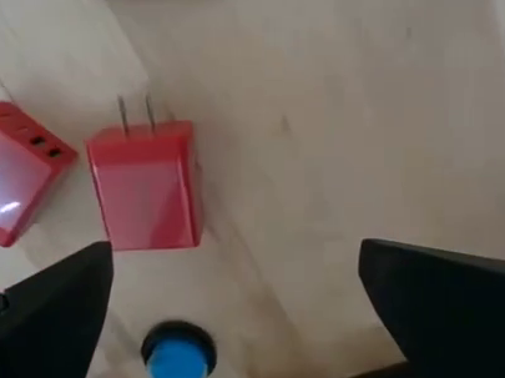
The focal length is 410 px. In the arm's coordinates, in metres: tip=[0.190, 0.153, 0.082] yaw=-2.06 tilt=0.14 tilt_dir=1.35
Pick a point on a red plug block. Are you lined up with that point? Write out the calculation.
Red plug block: pixel (11, 160)
Where the gripper would land: (251, 153)
Gap right in the picture ≈ -0.108 m
Gap up in the picture ≈ 0.000 m
Picture right, in the arm's axes = (cos(yaw), sin(yaw)) = (cos(-2.06), sin(-2.06)) = (-0.470, -0.883)
Picture up, in the arm's axes = (-sin(yaw), cos(yaw)) = (0.883, -0.470)
Move = gap right × picture right + gap up × picture up = -0.108 × (-0.470, -0.883) + 0.000 × (0.883, -0.470) = (0.051, 0.095) m
Goal = tip + move = (0.190, 0.153) + (0.051, 0.095) = (0.241, 0.248) m
Distance to move = √(0.051² + 0.095²) = 0.108 m
Lined up (within 0.02 m)? 0.108 ≥ 0.02, so no
